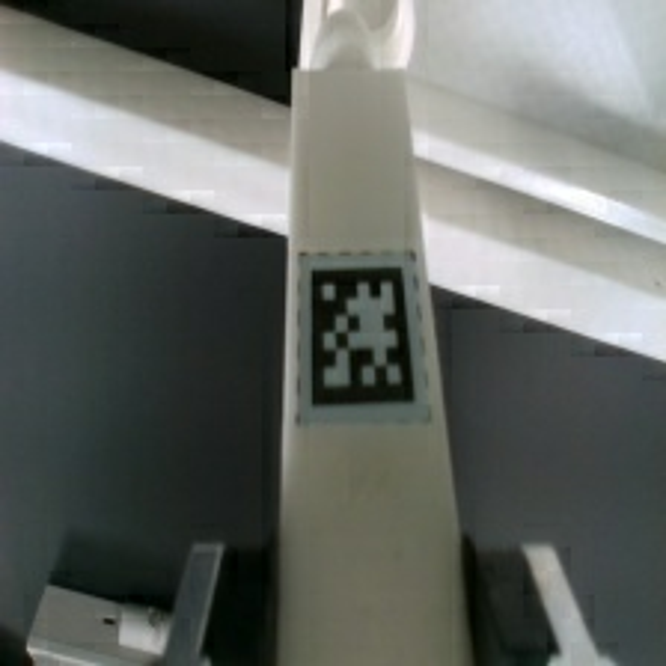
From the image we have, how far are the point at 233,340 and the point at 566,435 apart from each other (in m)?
0.212

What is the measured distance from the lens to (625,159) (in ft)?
0.731

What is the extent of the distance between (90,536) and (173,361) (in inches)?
5.84

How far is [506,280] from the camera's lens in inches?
8.65

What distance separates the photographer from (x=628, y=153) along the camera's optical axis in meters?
0.221

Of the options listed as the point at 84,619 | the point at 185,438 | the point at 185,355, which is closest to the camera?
the point at 185,355

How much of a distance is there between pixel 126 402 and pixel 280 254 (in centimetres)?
13.2

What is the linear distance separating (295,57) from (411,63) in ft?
0.173

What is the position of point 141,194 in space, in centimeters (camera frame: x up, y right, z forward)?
(4.0, -10.4, 25.0)

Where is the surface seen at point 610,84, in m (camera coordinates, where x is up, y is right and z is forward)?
(0.061, 0.121, 0.209)

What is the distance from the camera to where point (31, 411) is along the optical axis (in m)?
0.322

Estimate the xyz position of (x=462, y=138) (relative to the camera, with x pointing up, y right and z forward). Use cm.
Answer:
(4.8, 5.6, 21.1)

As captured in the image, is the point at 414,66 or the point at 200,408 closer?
the point at 414,66

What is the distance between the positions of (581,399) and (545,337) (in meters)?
0.040

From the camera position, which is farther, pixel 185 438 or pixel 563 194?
pixel 185 438

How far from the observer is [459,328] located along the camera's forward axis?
0.885 ft

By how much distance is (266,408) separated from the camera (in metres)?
0.307

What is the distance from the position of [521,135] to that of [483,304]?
61mm

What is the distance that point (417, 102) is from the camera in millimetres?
210

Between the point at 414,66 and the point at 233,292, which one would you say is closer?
the point at 414,66

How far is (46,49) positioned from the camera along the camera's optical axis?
20.3cm

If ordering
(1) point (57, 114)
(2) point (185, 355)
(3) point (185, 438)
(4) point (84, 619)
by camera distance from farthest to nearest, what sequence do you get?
(4) point (84, 619)
(3) point (185, 438)
(2) point (185, 355)
(1) point (57, 114)

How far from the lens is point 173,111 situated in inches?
8.00
